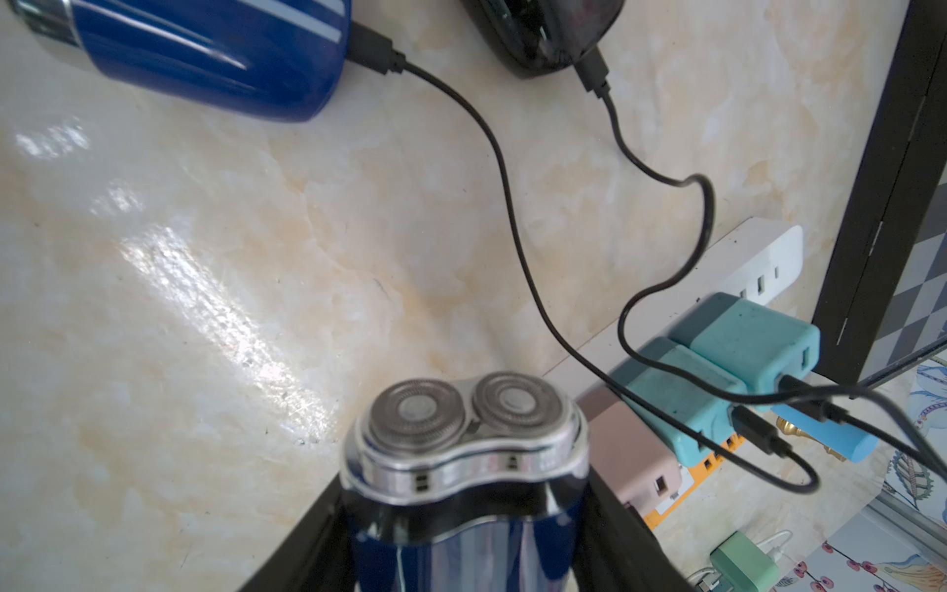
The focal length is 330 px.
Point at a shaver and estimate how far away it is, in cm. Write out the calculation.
Position in the image: (464, 462)
Endpoints: (341, 481), (587, 481)
Size in pixels = 587 - 341 = 246 px
True size ≈ 4.8 cm
Depth = focal length × true size / size in pixels = 330 × 4.8 / 246 = 6.4 cm
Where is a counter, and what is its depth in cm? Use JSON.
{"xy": [205, 257], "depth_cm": 12.1}
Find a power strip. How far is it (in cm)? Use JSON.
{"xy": [758, 257], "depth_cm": 18.8}
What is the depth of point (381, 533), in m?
0.060
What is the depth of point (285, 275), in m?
0.131
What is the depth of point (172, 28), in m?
0.077
